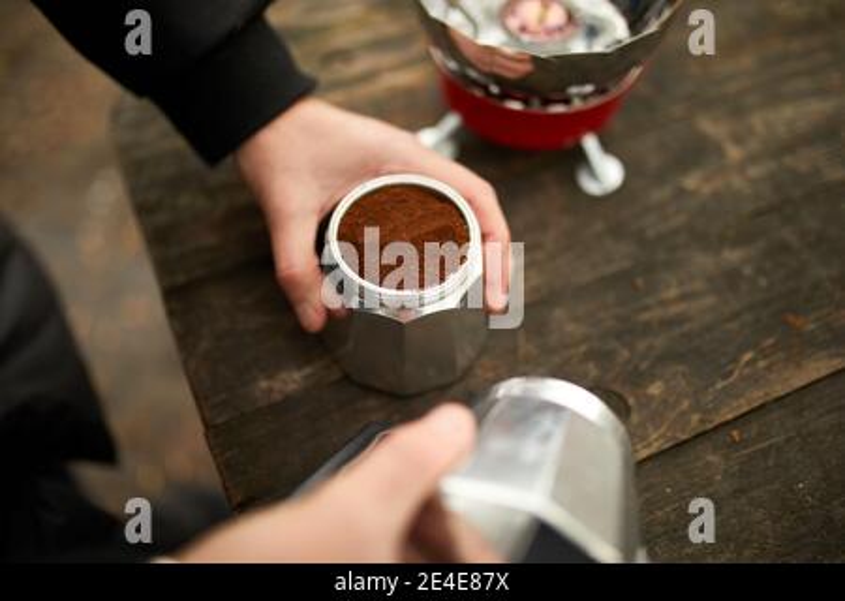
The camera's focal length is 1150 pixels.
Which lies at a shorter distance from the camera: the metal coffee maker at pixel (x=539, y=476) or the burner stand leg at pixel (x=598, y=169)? metal coffee maker
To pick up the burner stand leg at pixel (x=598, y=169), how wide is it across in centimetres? 2.7
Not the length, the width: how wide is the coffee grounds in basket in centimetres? 6.1
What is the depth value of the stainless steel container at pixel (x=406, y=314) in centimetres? 53.7
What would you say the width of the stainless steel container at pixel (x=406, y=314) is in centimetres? 7.5
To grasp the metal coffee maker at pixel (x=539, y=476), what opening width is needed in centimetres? 7.4
